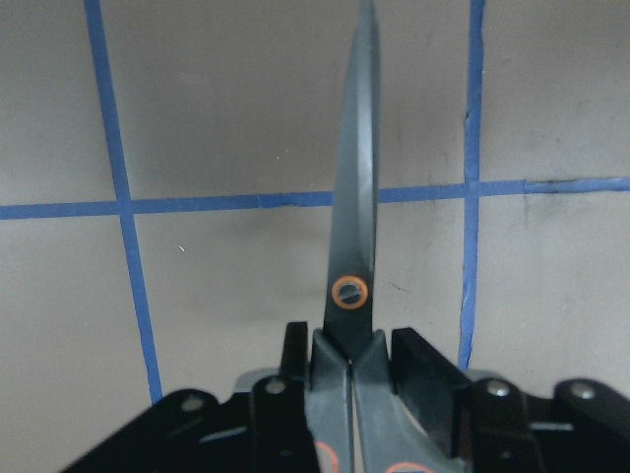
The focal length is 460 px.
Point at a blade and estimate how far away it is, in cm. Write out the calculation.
Location: (352, 234)
Endpoints: (336, 178), (376, 180)
Size in the image = √((376 - 336)² + (180 - 178)²) = 40 px
Physical size ≈ 1.2 cm
Depth = focal length · physical size / size in the image = 460 · 1.2 / 40 = 13.8 cm
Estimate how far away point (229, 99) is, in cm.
29.3
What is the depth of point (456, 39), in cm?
28.8
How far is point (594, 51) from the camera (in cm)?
29.2
